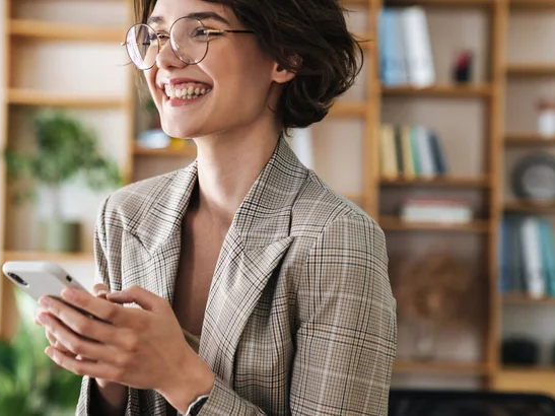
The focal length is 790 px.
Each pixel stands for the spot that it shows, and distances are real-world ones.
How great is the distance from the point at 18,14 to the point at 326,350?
3731mm

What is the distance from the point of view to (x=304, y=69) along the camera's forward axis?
1144mm

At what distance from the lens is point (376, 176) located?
163 inches

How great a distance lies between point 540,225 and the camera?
416cm

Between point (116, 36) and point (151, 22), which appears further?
point (116, 36)

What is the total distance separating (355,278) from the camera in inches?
40.5

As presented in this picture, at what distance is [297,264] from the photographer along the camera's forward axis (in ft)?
3.45

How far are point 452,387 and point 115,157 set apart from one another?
7.35ft

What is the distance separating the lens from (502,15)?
4136mm

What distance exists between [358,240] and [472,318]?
3.29 meters

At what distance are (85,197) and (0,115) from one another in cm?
61

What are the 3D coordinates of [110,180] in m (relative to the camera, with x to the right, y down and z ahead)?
(-0.84, -0.14, 3.97)

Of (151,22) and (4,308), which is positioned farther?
(4,308)

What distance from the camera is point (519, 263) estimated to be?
4203 mm

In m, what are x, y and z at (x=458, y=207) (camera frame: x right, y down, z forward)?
(0.95, 0.00, 4.19)

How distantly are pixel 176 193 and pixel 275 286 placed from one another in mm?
256

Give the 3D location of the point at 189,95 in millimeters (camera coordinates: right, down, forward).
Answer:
(-120, -153, 1081)

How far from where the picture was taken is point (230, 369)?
3.45ft

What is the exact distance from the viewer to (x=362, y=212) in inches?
43.0

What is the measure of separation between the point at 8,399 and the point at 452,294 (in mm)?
2181

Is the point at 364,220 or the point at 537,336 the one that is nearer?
the point at 364,220
